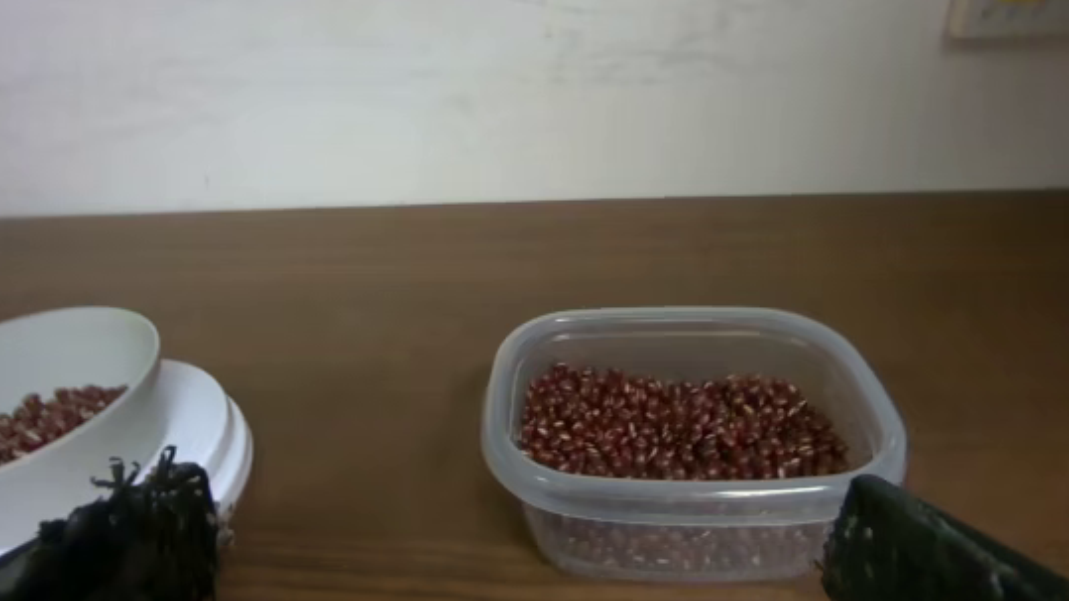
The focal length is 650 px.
the bowl at (685, 532) breadth ... 15.6 centimeters.
depth reading for the bowl at (685, 532) ... 24.1 centimeters.
